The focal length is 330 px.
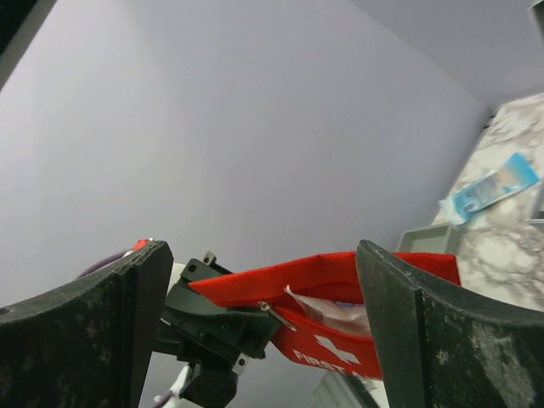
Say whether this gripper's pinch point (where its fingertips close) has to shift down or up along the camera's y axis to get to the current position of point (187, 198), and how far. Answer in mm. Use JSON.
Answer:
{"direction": "up", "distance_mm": 37}

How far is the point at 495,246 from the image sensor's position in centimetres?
58.2

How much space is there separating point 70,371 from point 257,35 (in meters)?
0.757

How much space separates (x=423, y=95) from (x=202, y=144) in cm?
53.7

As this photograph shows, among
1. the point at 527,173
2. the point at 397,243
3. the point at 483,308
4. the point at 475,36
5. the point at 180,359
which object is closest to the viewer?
the point at 483,308

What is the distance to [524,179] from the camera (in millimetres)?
599

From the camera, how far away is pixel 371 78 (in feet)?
2.523

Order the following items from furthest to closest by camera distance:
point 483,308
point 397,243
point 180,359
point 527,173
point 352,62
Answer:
1. point 397,243
2. point 352,62
3. point 527,173
4. point 180,359
5. point 483,308

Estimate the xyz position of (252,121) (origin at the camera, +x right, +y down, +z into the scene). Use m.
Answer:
(-0.047, -0.184, 0.725)

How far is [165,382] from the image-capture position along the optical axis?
0.732 meters

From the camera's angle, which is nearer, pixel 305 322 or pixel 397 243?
pixel 305 322

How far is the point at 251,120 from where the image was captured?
0.724 m

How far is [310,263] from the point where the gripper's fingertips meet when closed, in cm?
5.7

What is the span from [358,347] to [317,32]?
717mm

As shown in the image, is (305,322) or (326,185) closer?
(305,322)

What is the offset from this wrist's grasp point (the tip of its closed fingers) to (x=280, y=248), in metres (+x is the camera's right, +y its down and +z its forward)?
(0.018, 0.076, 0.608)

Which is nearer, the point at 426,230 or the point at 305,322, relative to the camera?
the point at 305,322

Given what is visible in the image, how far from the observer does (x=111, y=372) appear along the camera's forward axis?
0.313 ft

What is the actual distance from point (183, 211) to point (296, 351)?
1.663 ft

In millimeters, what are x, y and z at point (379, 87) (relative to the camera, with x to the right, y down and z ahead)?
(245, -277, 775)

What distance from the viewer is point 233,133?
0.719 metres

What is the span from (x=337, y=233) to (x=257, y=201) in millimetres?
202

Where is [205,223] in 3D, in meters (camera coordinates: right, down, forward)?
(-0.150, 0.038, 0.723)

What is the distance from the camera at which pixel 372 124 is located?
0.777m

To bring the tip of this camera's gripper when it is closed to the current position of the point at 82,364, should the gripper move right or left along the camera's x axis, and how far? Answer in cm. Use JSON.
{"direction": "left", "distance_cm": 4.2}

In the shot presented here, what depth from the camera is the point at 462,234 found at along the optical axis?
66.5cm

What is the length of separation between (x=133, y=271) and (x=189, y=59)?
0.682 meters
